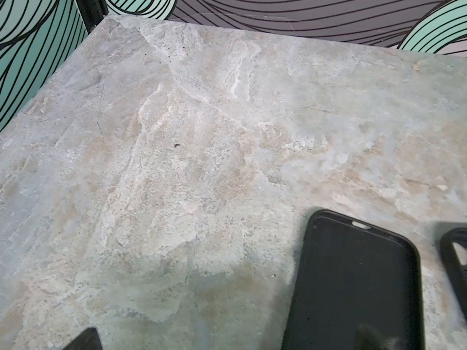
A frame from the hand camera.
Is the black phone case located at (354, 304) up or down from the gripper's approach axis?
down
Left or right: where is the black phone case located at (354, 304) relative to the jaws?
right
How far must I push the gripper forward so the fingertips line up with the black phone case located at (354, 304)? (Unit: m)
approx. 0.052 m
